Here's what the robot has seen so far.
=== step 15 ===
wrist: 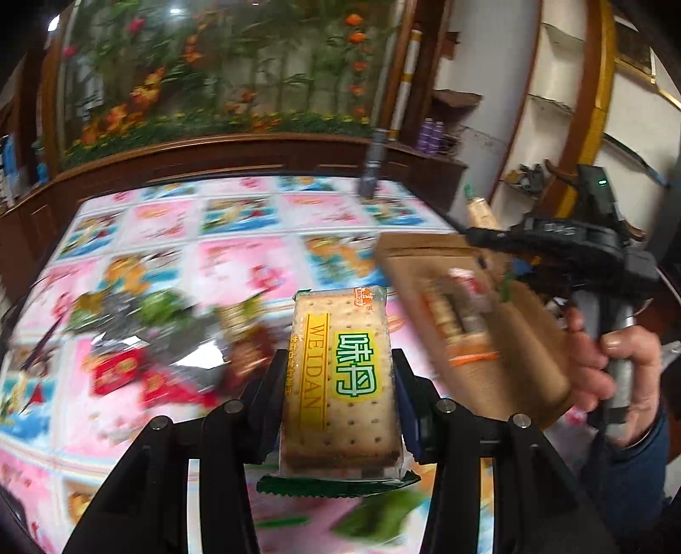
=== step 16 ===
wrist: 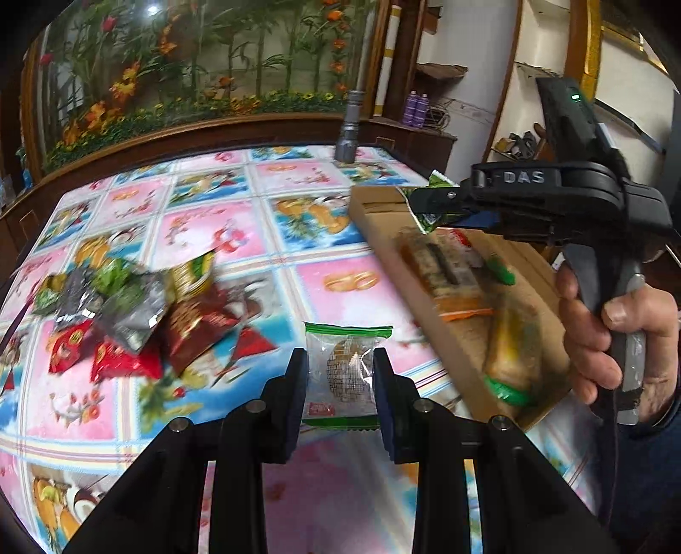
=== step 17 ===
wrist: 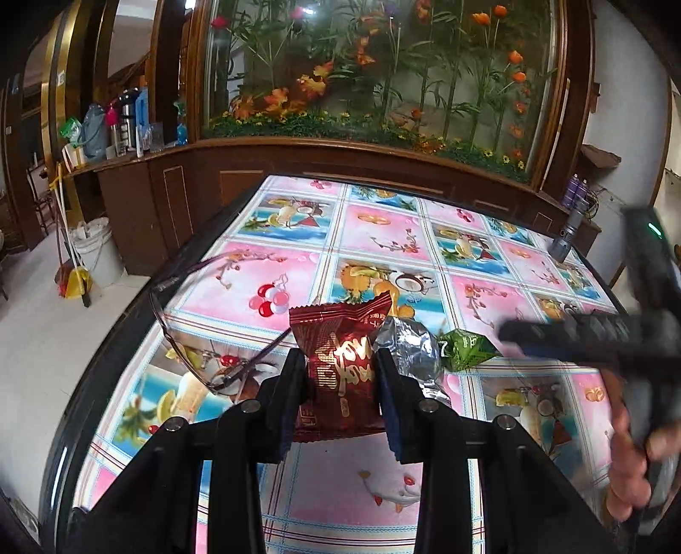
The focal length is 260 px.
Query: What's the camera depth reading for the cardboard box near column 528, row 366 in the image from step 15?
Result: about 25.1 centimetres
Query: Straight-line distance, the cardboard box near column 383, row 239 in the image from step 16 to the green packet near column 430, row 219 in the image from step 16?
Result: about 6.4 centimetres
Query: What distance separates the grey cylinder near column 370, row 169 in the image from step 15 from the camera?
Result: about 50.0 centimetres
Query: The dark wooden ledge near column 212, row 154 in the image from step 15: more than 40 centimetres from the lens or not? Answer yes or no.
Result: yes
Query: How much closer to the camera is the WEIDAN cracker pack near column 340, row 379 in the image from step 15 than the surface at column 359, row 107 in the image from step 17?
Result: 89.3 centimetres
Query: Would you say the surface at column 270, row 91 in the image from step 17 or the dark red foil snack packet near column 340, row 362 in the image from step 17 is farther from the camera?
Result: the surface at column 270, row 91 in the image from step 17
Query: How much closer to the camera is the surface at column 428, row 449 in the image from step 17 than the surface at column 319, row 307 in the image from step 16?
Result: 14.7 centimetres
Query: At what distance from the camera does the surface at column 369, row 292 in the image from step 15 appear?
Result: about 12.9 centimetres
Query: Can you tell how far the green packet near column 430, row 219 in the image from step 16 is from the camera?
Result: about 17.5 centimetres
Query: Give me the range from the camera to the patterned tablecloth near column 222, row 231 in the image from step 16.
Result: about 26.9 centimetres
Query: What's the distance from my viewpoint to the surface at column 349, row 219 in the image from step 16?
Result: about 31.7 centimetres
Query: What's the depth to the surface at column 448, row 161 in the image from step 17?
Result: about 107.5 centimetres
